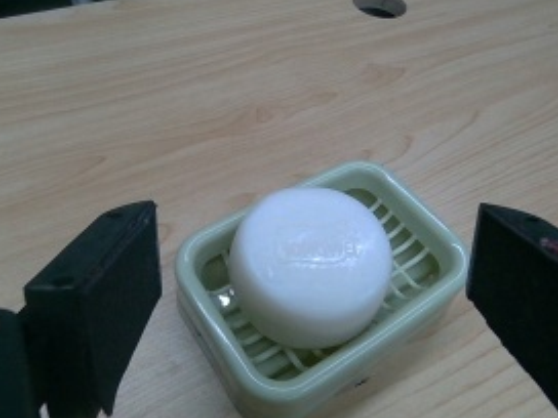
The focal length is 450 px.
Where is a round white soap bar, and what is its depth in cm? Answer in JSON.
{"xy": [310, 251], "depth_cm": 17.4}
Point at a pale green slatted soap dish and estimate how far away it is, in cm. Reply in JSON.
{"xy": [282, 380], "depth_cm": 17.5}
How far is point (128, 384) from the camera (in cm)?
18.8
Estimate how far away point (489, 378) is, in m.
0.203
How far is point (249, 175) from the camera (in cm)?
26.5
